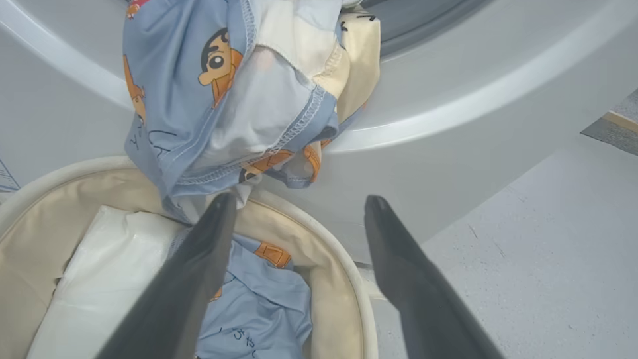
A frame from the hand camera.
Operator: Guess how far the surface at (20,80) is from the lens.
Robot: ~256 millimeters
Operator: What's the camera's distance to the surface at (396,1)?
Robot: ~234 millimeters
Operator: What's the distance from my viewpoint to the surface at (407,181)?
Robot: ~353 millimeters
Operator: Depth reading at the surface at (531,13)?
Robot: ~219 millimeters
